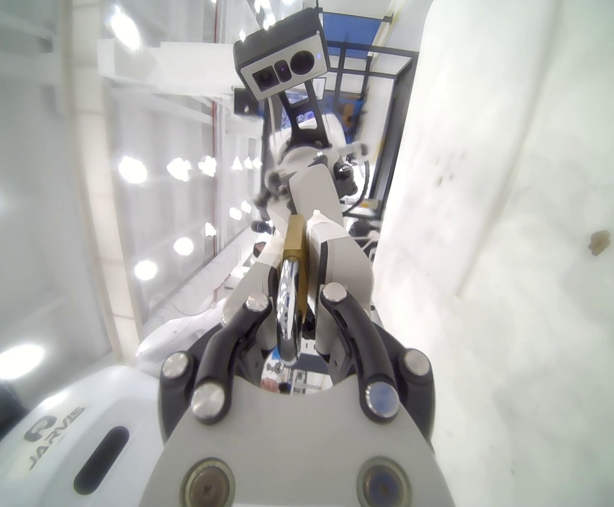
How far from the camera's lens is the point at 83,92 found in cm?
289.6

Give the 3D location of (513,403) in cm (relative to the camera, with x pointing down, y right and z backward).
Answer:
(11.6, 15.5, -15.1)

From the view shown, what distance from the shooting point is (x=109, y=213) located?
3.176m

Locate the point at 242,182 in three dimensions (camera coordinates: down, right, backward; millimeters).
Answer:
(-1537, -1450, -5832)

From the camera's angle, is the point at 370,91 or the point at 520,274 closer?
the point at 520,274

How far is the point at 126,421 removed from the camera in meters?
0.252

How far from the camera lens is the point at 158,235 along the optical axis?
4107 mm

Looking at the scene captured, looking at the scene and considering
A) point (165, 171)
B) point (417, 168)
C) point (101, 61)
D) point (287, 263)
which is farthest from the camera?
point (165, 171)

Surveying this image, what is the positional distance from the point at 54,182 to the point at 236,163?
341.9cm

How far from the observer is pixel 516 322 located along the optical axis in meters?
0.162

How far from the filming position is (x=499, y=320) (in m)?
0.178

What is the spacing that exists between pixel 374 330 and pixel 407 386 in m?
0.018

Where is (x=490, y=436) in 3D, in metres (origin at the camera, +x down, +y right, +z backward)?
(0.152, 0.151, -0.163)

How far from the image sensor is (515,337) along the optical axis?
0.161 m

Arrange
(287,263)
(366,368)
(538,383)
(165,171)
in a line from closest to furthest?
(366,368), (287,263), (538,383), (165,171)

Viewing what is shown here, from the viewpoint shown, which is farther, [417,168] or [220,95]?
[220,95]

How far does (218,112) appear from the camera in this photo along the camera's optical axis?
4957 millimetres

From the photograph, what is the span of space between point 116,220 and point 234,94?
8.412 feet

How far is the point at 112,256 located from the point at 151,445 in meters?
3.946

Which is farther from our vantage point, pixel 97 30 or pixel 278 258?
pixel 97 30

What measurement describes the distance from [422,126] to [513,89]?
0.198 metres

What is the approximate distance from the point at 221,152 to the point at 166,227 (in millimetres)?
2121

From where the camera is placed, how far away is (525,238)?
0.165m
